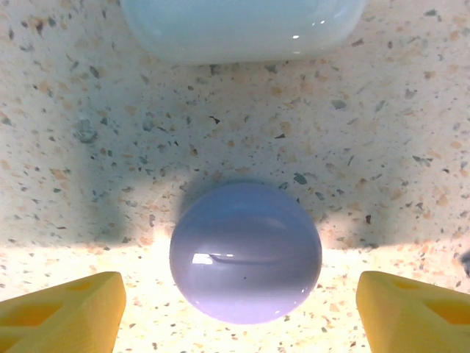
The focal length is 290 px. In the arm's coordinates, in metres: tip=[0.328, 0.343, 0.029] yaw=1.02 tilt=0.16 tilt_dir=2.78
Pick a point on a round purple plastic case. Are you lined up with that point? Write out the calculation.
Round purple plastic case: at (245, 249)
Spot straight below the gripper: (240, 286)
Error right in the image ≈ 0.001 m
Error up in the image ≈ 0.015 m
Image right, in the arm's axes = (cos(yaw), sin(yaw)) = (cos(1.02), sin(1.02)) = (0.523, 0.852)
Image up, in the arm's axes = (-sin(yaw), cos(yaw)) = (-0.852, 0.523)
Move = error right · image right + error up · image up = 0.001 · (0.523, 0.852) + 0.015 · (-0.852, 0.523) = (-0.012, 0.009) m
New position = tip + move = (0.328, 0.343) + (-0.012, 0.009) = (0.316, 0.352) m
Length of the move = √((-0.012)² + 0.009²) = 0.015 m
Lined up (within 0.02 m)? 0.015 < 0.02, so yes
